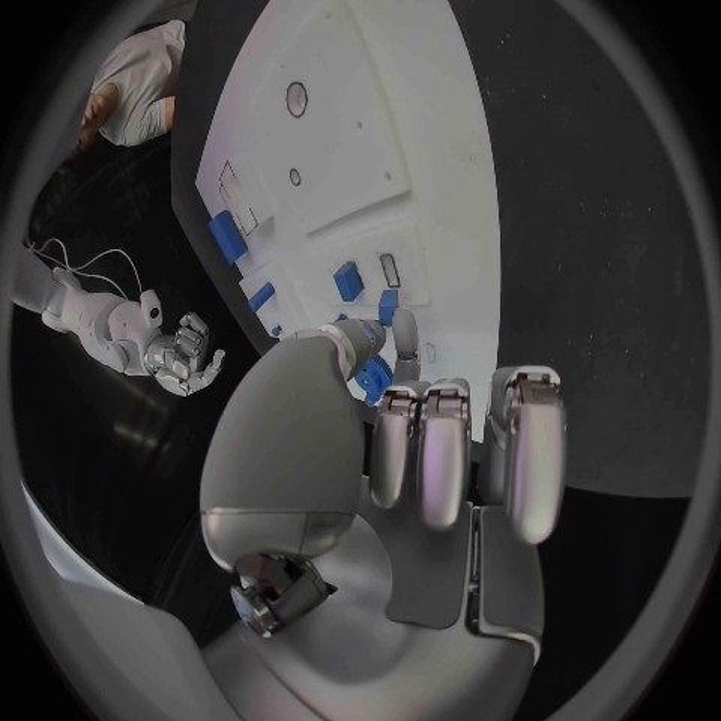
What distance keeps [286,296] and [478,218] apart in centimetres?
22.6

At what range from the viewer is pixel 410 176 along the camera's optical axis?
101 millimetres

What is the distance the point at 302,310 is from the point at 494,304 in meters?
0.23

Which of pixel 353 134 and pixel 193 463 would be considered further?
pixel 193 463

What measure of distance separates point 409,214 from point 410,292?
0.05 metres

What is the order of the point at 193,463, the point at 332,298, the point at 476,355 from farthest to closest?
the point at 193,463
the point at 332,298
the point at 476,355

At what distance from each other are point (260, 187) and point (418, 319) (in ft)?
0.64

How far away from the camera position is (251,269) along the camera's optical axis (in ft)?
0.93

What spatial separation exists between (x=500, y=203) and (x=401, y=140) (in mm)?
64

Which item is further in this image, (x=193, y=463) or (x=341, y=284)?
(x=193, y=463)

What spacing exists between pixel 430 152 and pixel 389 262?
0.220 ft

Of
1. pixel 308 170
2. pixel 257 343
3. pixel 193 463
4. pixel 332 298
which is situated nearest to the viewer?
pixel 308 170

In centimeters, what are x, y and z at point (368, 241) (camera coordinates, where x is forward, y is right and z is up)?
(13.9, 0.3, 7.1)

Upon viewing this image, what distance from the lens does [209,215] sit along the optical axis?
0.28 m

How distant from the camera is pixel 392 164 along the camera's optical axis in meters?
0.10

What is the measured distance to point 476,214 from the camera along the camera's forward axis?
94mm

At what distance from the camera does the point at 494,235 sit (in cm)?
9.4

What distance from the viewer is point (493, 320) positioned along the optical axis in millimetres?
126

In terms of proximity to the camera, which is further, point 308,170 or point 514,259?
point 308,170

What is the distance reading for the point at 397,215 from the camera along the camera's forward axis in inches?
4.81

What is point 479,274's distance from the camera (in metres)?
0.11

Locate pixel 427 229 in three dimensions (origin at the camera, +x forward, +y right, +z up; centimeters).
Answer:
(11.7, 4.1, 6.9)

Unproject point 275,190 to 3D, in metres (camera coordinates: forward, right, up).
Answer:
(0.161, -0.086, 0.135)
